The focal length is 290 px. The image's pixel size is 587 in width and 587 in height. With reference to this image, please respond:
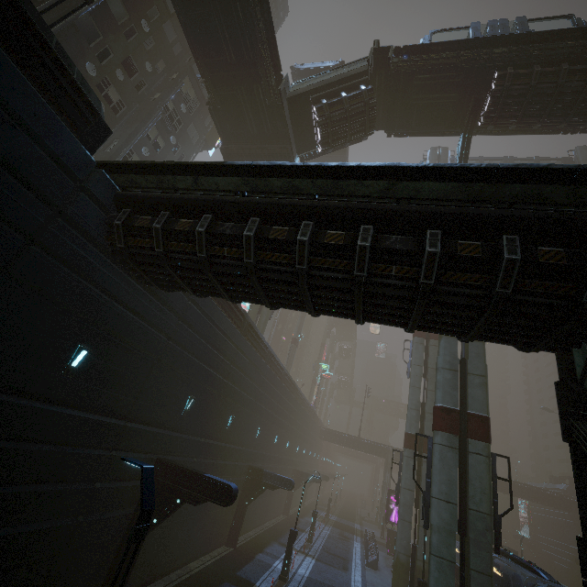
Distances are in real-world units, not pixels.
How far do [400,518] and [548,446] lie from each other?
85.8 m

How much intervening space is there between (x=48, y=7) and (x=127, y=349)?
10858 mm

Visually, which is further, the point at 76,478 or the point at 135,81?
the point at 135,81

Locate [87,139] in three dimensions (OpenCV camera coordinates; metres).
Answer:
(-5.70, -4.25, 8.12)

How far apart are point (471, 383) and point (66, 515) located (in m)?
15.9

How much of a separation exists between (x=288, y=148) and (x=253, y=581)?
2729cm

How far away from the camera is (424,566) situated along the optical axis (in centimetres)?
1652

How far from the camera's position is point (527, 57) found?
656 inches

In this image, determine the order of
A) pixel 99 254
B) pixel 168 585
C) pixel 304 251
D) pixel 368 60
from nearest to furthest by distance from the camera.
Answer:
pixel 304 251 → pixel 99 254 → pixel 168 585 → pixel 368 60

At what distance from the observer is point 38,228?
696 centimetres

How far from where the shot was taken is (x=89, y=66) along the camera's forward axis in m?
16.8

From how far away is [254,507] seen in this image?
25.5 m

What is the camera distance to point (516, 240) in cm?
549

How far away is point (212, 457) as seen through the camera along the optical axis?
54.4 ft

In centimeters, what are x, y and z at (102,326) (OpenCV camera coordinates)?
(-581, 99, 892)

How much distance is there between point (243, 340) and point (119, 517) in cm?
980

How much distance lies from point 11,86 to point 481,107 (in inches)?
943

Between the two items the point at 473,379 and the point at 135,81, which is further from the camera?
the point at 135,81

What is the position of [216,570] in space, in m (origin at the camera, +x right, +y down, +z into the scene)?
(-4.20, 15.21, 16.09)

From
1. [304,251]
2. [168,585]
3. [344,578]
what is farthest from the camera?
[344,578]

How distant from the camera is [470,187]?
19.5ft

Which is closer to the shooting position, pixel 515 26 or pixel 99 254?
pixel 99 254

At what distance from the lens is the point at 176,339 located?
12227mm
